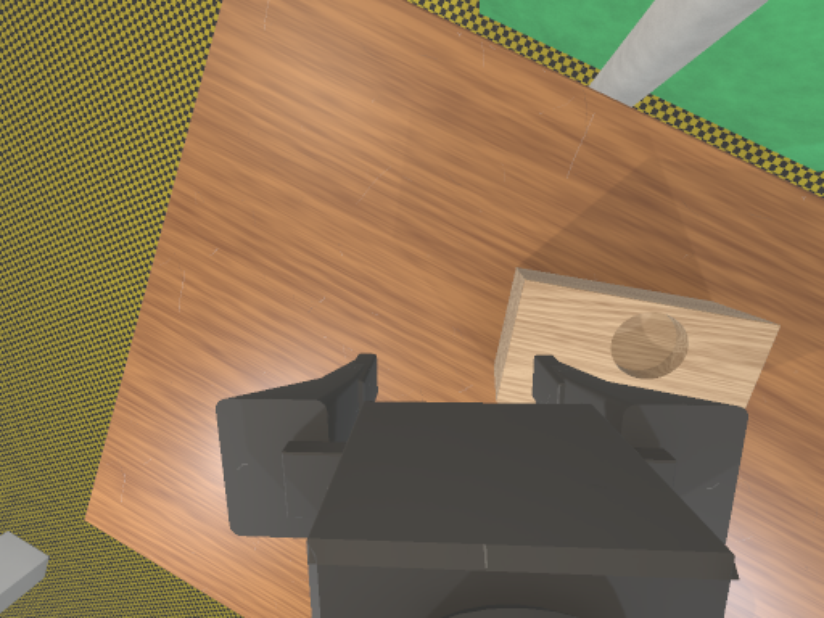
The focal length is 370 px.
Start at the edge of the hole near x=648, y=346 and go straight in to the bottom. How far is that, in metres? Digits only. 0.015
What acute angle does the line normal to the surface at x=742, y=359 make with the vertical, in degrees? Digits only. 0
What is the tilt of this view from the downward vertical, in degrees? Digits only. 17
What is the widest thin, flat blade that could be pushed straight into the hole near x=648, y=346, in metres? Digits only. 0.042
